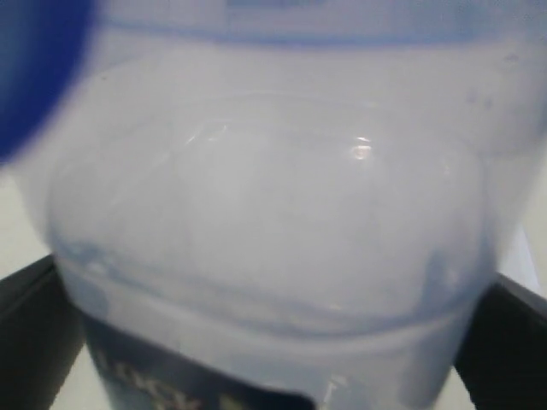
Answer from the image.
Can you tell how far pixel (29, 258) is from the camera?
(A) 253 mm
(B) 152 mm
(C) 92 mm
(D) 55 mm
A
